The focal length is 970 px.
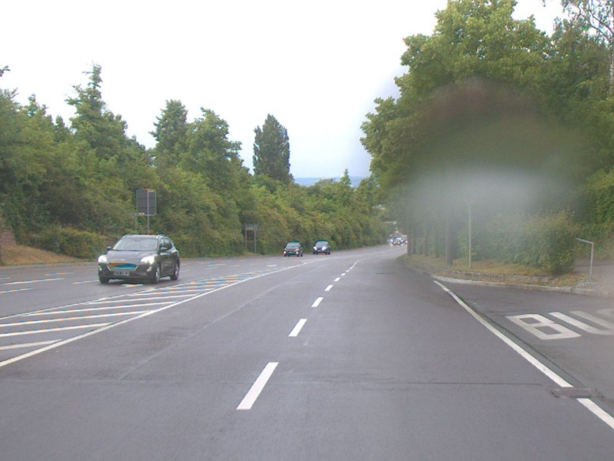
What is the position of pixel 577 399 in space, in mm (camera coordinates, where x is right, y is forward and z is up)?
(2535, 8895, -1508)

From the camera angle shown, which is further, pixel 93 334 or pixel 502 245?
pixel 502 245

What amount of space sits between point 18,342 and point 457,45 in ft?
83.7

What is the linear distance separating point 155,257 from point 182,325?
570 inches

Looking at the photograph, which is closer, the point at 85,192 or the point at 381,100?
the point at 381,100

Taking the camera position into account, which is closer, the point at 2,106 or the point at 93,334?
the point at 93,334

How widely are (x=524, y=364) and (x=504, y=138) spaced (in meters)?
24.1

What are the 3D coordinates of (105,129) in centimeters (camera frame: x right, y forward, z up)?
(-1355, 6678, 656)

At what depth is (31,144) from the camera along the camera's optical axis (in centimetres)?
4820

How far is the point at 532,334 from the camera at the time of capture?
14.7 m

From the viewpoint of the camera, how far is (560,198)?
4097 cm

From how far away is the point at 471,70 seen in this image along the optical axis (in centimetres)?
3334

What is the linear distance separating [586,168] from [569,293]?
55.3 ft

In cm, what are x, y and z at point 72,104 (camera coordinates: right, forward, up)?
(-1569, 6660, 809)

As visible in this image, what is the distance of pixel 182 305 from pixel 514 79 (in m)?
16.6

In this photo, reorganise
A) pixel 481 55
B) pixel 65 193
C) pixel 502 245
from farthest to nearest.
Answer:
pixel 65 193 → pixel 481 55 → pixel 502 245

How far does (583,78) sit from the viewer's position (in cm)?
4297

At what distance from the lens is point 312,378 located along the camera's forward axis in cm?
1014

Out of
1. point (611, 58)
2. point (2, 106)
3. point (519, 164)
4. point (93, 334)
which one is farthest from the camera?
point (2, 106)

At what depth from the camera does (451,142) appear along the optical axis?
34.8m

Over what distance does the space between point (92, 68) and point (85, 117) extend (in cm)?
336

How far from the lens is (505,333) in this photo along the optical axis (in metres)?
15.1

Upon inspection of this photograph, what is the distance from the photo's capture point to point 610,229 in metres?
31.4
